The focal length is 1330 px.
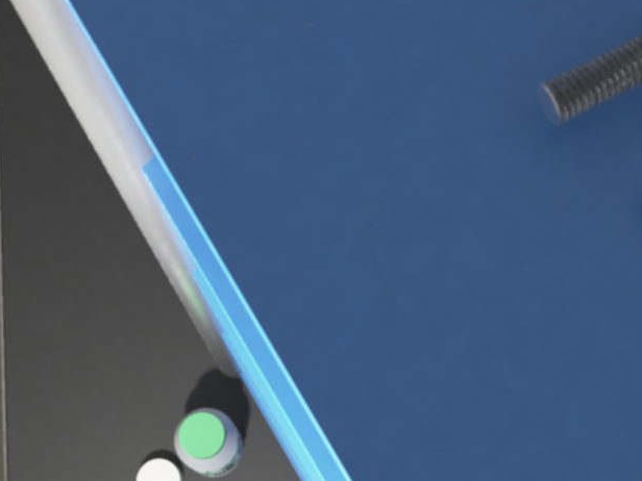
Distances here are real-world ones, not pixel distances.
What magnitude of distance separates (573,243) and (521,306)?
1.8 cm

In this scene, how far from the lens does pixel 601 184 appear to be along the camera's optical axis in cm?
28.6

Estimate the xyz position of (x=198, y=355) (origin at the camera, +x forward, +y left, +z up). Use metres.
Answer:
(0.999, 0.092, -0.086)

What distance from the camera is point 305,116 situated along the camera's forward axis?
290 mm

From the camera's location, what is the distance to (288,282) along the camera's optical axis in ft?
0.923

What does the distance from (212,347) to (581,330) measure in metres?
0.590

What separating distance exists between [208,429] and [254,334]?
447 millimetres

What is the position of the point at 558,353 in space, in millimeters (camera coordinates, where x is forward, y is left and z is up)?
(277, -50, -24)

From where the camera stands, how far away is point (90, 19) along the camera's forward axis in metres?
0.296

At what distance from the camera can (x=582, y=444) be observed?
27.3 centimetres

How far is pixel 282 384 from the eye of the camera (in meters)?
0.452

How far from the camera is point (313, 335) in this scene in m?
0.279

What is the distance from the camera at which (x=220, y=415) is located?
3.003 feet

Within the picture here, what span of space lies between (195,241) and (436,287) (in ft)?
0.643

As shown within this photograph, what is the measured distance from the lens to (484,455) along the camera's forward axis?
0.894 ft

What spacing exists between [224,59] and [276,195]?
33mm

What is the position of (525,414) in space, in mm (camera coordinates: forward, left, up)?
(274, -42, -36)
